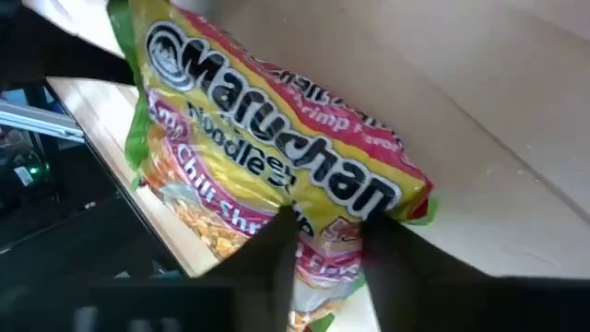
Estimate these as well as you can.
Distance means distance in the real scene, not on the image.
Straight-line distance, the spot at pixel column 363, row 55 to the spot at pixel column 304, row 61: 20 millimeters.
The straight-line distance between the spot at pixel column 417, row 17 and the spot at pixel column 429, row 157 is 35 millimeters.
The range from the camera to the spot at pixel column 362, row 162 is 82 millimeters.
